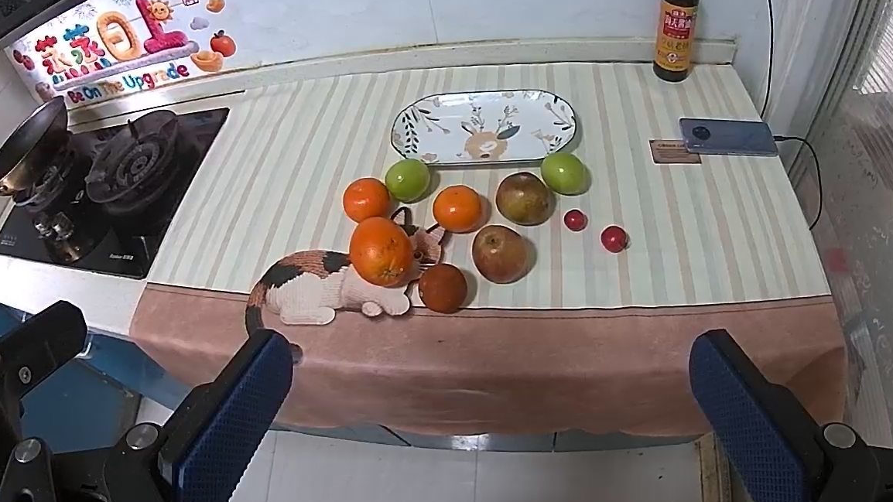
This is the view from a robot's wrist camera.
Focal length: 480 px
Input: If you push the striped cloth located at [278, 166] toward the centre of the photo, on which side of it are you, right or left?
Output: Left
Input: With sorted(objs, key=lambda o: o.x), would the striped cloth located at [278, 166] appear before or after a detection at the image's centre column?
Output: Before
